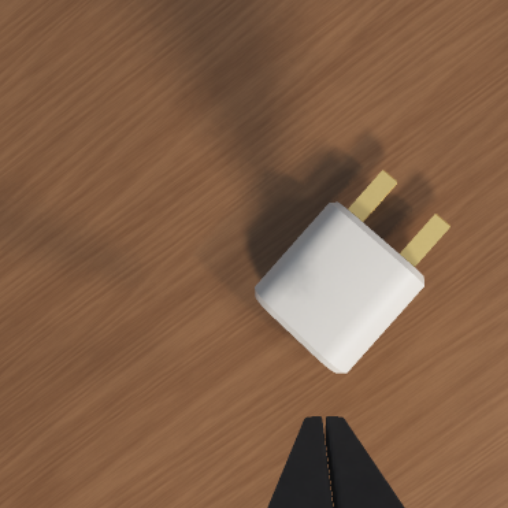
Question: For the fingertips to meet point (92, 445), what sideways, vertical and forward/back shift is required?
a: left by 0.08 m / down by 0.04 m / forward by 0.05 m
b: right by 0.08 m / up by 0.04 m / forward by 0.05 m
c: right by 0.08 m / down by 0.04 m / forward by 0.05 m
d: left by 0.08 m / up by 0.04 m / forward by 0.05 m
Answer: a

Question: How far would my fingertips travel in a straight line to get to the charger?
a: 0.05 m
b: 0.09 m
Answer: a

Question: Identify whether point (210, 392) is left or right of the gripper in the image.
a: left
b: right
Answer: a

